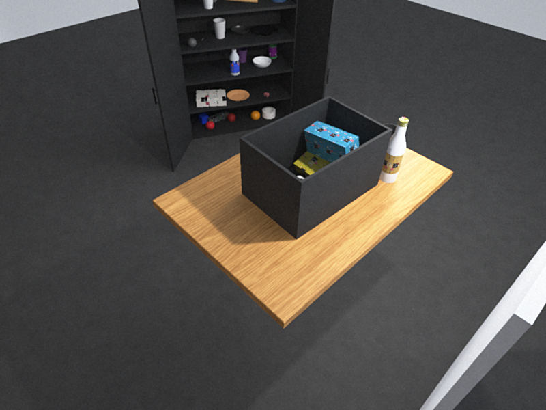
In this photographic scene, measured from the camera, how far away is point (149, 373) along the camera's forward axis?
5.759ft

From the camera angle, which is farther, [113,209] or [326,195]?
[113,209]

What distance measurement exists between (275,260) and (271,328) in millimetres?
923

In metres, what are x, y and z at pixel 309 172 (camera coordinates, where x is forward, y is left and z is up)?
(1.321, -0.121, 0.108)

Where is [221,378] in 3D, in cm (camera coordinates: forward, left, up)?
(174.5, 22.6, -76.1)

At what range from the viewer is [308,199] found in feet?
3.543

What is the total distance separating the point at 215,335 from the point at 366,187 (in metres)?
1.068

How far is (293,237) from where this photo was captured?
117.1 centimetres

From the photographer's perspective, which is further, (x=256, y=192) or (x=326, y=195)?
(x=256, y=192)

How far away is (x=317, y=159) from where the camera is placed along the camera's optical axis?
134.3 cm

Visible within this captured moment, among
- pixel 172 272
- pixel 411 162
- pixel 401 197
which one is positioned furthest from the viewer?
pixel 172 272

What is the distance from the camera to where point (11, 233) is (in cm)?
231.9

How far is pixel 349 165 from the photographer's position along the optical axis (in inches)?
44.53

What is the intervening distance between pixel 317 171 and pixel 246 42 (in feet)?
6.385

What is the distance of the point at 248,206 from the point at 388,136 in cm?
48.2

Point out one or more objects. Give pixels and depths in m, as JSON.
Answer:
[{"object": "box", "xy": [329, 141], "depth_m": 1.245}, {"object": "bottle", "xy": [394, 152], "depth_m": 1.268}]

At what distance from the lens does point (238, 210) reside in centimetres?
124.9

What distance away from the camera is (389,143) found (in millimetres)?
1271
